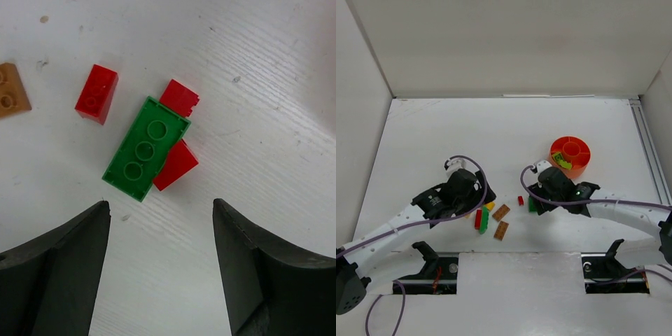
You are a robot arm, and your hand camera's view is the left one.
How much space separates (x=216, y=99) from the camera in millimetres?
181

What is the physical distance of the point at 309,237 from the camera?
0.198 m

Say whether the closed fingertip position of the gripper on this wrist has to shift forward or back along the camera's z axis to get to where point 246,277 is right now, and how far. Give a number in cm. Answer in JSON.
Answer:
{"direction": "back", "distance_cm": 6.6}

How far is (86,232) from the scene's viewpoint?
108 mm

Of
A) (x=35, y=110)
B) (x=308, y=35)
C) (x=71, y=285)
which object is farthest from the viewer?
(x=35, y=110)

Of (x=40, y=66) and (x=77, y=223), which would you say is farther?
(x=40, y=66)

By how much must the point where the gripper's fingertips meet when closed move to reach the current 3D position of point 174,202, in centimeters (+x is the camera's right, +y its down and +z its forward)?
(0.8, 0.5, 5.1)

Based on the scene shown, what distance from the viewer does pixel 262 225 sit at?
19.9cm

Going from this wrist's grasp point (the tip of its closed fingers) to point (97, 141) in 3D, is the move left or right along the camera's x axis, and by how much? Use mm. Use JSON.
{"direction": "left", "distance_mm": 45}

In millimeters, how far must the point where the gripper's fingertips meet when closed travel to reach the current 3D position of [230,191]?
66

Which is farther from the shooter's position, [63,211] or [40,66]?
[63,211]

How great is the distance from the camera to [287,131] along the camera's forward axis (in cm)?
18.2

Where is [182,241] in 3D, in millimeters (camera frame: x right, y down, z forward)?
(11, 55, 207)

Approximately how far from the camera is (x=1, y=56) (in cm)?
18.5

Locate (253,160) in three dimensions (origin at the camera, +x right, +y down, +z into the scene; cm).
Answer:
(5.8, -0.5, 18.9)

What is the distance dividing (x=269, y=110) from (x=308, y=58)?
0.039m

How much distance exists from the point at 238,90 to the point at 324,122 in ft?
0.198

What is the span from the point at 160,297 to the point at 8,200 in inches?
5.51

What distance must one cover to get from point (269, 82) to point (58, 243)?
0.506 ft

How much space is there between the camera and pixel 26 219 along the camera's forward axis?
212 millimetres

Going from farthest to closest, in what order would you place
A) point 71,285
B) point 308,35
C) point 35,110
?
point 35,110, point 308,35, point 71,285

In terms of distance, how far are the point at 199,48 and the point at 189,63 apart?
0.035 ft

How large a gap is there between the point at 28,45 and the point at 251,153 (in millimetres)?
165

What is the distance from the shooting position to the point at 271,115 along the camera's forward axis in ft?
0.594

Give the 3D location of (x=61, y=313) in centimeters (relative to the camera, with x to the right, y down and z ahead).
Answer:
(-3.2, 4.5, 8.4)

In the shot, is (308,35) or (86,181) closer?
(308,35)

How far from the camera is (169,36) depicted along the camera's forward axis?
174 millimetres
